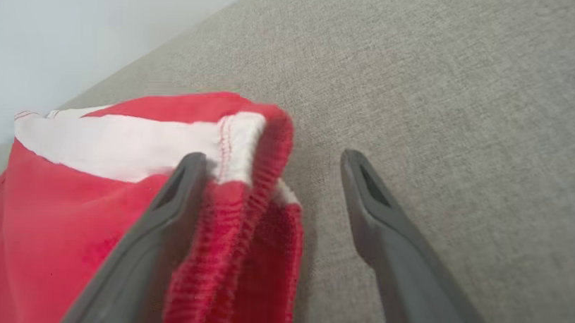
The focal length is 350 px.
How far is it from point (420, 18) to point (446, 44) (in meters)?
0.025

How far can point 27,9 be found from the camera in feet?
1.475

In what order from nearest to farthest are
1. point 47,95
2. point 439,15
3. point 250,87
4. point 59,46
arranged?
point 439,15
point 250,87
point 59,46
point 47,95

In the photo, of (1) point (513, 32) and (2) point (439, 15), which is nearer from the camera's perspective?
(1) point (513, 32)

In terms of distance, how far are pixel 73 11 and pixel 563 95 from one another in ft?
1.795

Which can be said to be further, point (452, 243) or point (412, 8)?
point (412, 8)

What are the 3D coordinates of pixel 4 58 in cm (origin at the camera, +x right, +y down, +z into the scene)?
(-42.8, -15.6, 50.2)

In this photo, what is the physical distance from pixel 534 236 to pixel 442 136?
4.3cm

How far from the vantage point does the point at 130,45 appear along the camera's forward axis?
1.649 ft

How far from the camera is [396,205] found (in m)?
0.086

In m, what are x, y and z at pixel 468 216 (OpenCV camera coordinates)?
(0.055, 0.017, 0.105)

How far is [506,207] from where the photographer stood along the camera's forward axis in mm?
102

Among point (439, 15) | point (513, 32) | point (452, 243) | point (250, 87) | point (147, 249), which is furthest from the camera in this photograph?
point (250, 87)

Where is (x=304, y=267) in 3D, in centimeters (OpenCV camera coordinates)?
(0.6, 3.7, 12.1)

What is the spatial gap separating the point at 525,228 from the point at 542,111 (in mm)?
41

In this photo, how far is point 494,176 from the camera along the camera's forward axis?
0.108 meters

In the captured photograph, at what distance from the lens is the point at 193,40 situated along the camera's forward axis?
0.939ft

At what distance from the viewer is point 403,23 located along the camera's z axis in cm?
16.4

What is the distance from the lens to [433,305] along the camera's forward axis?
0.063 metres

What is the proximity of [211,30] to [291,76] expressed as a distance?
0.134 metres

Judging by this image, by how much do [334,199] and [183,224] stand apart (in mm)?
61

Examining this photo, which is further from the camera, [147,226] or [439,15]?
[439,15]

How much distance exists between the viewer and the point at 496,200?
104 mm
